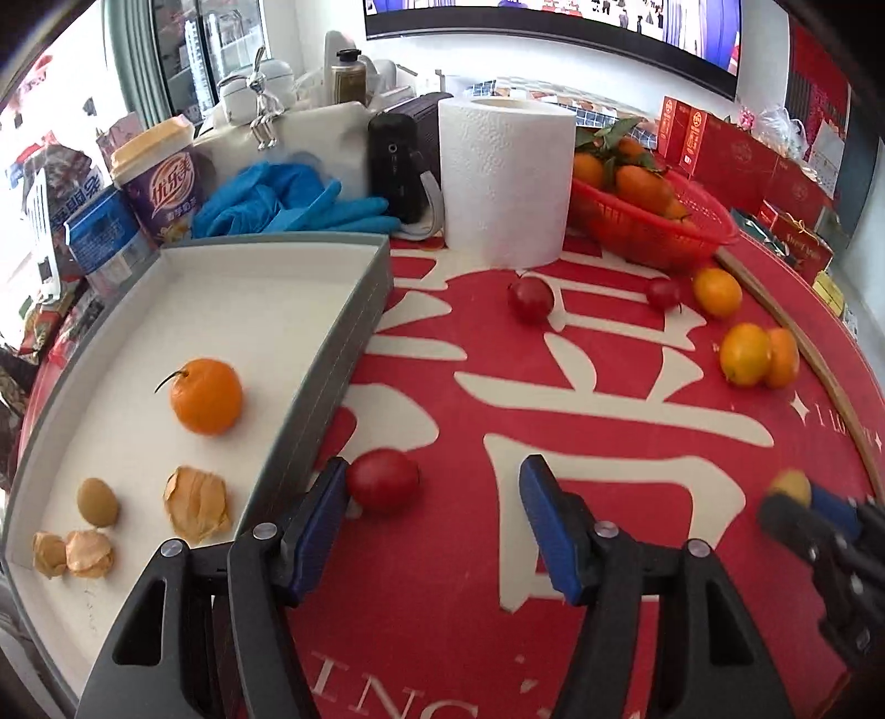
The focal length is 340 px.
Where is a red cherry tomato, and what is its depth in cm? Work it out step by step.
Position in the image: (382, 479)
Endpoints: (346, 477), (420, 485)
Span in pixels = √((420 − 346)² + (485 − 477)²) = 74 px
Real span ≈ 2.5 cm
Distance from the camera = focal length × real span ÷ span in pixels = 340 × 2.5 ÷ 74 = 11.5 cm
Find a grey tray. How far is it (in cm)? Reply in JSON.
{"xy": [354, 343], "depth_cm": 14.8}
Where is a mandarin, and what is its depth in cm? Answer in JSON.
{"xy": [206, 396], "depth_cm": 11.8}
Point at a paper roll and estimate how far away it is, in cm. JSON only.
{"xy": [506, 177], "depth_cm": 15.3}
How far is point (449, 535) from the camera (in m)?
0.112
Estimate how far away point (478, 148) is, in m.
0.144
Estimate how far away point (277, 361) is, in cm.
16.0
